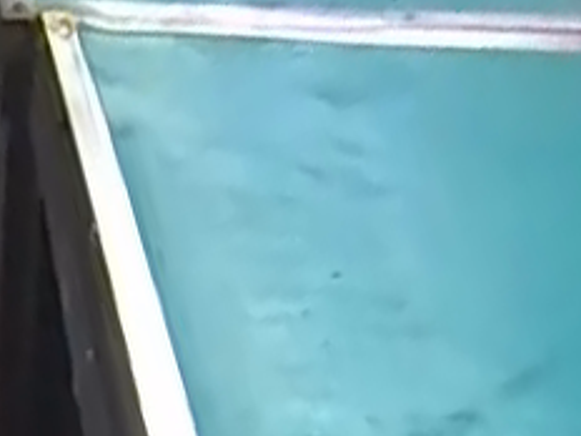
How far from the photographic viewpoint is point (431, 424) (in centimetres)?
60.6

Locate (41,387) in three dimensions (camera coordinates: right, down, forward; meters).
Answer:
(-0.186, 0.126, 1.187)

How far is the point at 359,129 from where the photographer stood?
85.7 centimetres

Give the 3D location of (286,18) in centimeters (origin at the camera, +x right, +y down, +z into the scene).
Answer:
(-0.3, -12.4, 99.2)

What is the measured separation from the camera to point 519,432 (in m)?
0.61

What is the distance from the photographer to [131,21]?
96.2 centimetres

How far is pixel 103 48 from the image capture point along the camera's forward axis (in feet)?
2.96

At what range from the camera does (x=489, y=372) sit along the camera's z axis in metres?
0.65

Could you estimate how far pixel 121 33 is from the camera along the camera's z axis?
92.7 centimetres

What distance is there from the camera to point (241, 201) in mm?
771

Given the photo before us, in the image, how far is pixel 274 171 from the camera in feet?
2.62
